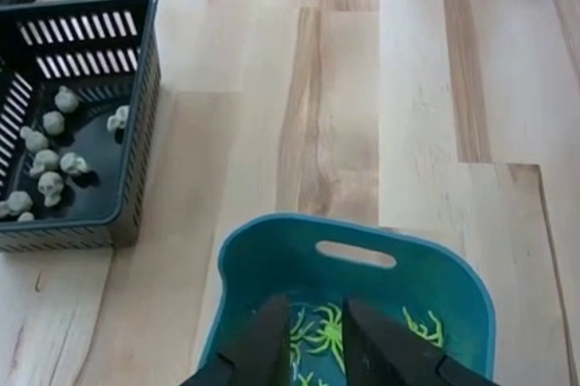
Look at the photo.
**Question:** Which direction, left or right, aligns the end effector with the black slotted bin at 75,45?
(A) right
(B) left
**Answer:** (B) left

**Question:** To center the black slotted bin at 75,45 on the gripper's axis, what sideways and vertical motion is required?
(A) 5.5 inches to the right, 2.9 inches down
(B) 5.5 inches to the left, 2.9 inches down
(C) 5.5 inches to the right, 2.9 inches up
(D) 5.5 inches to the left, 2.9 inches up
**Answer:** (D) 5.5 inches to the left, 2.9 inches up

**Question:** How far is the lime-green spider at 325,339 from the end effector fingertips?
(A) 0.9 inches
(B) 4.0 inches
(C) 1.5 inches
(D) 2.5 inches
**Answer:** (B) 4.0 inches

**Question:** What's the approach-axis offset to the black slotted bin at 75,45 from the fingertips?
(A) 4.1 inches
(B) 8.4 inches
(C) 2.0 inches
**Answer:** (B) 8.4 inches

